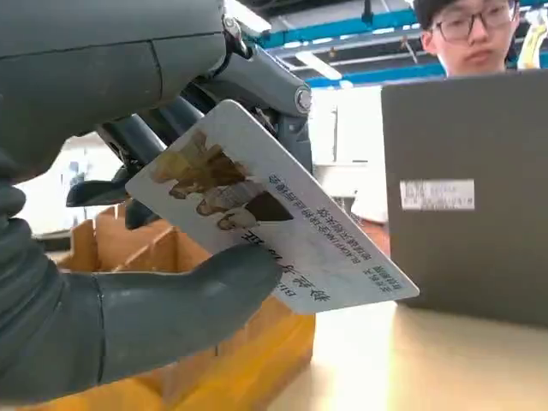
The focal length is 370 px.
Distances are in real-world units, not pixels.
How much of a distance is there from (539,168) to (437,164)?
0.077m

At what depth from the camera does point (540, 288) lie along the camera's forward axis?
1.027 ft

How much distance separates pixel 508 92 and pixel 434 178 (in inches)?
3.43

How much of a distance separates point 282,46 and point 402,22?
1.177 meters

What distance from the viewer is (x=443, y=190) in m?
0.324

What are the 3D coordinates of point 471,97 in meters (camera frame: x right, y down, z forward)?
(0.158, -0.087, 0.289)

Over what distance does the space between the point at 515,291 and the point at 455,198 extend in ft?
0.343

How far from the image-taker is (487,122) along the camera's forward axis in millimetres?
290

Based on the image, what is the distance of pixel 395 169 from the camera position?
13.27 inches

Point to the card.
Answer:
[271,214]

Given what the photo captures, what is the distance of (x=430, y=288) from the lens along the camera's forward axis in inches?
14.47

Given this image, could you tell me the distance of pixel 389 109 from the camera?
0.320 metres

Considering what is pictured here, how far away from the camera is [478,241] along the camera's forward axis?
12.82 inches

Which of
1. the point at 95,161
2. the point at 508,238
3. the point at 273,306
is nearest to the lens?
the point at 273,306

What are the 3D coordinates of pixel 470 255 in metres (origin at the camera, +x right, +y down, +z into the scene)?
(0.183, 0.047, 0.334)

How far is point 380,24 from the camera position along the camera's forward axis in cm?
339.8

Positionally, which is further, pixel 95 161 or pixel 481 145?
pixel 95 161

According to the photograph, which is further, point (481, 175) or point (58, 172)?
point (58, 172)
